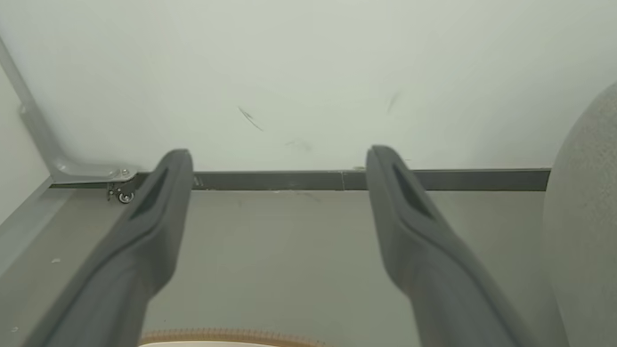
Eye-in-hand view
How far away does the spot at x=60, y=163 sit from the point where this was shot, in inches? 36.6 inches from the camera.
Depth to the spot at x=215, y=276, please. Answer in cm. About 75.6 centimetres.
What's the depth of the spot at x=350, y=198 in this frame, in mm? Approximately 855 millimetres.
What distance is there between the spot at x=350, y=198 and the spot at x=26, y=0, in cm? It comes to 71.0 centimetres.
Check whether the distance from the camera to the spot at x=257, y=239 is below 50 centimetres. no
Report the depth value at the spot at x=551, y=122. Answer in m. Somewhere near 0.723 metres.
